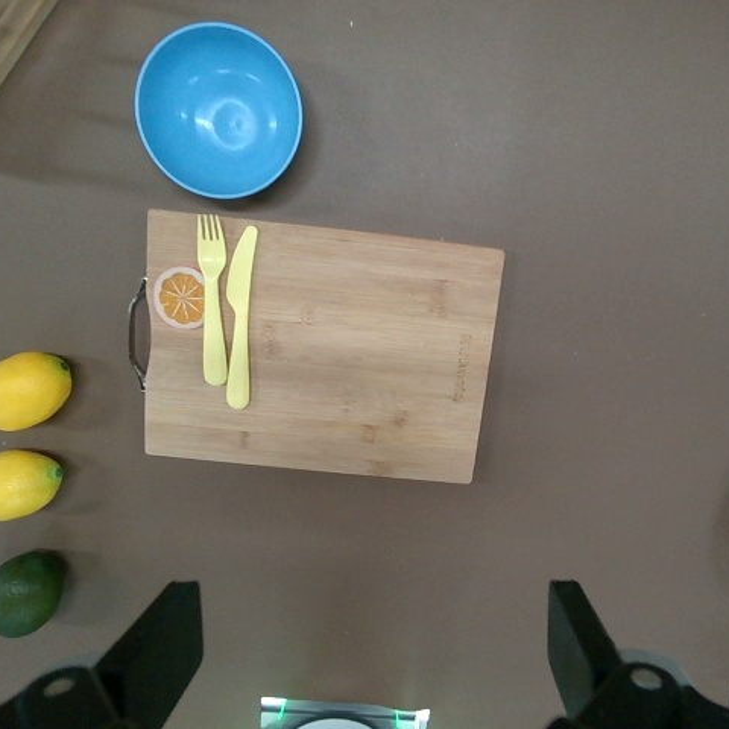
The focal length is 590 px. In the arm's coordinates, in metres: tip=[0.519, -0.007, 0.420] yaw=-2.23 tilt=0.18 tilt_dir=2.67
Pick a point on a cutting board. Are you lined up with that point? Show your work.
Cutting board: pixel (372, 325)
Spot straight below the gripper: (387, 323)
Gap right in the image ≈ -0.014 m
Gap up in the image ≈ -0.003 m
Image right, in the arm's axes = (cos(yaw), sin(yaw)) = (cos(-2.23), sin(-2.23)) = (-0.612, -0.790)
Image up, in the arm's axes = (-sin(yaw), cos(yaw)) = (0.790, -0.612)
Move = gap right * image right + gap up * image up = -0.014 * (-0.612, -0.790) + (-0.003) * (0.790, -0.612) = (0.006, 0.013) m
New position = tip + move = (0.519, -0.007) + (0.006, 0.013) = (0.525, 0.006) m
Distance to move = sqrt(0.006^2 + 0.013^2) = 0.014 m
Lined up (within 0.02 m)? 0.014 < 0.02, so yes
